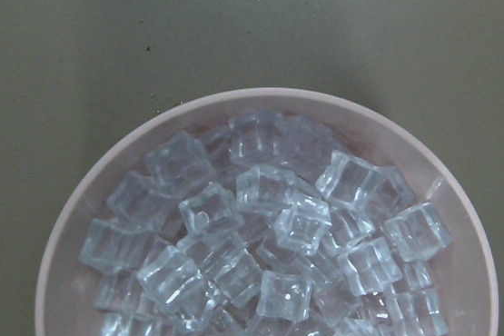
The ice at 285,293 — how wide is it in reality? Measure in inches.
1.0
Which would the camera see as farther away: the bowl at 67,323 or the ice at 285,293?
ice
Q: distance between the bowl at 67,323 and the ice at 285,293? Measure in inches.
4.1
